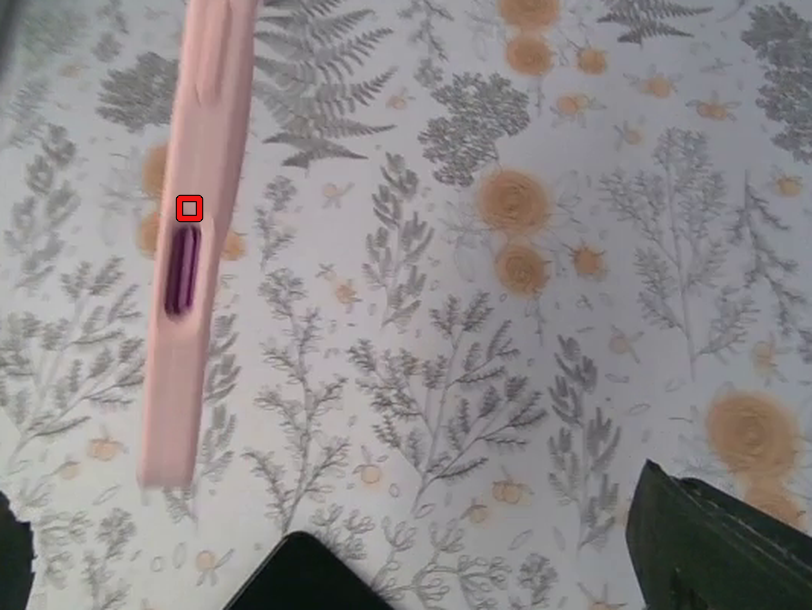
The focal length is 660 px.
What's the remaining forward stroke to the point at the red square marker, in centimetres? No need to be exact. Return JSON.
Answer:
{"value_cm": 4}
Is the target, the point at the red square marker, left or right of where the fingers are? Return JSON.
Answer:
{"value": "left"}
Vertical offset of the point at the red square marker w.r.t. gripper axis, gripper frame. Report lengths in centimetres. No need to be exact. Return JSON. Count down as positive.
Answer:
{"down_cm": -3}
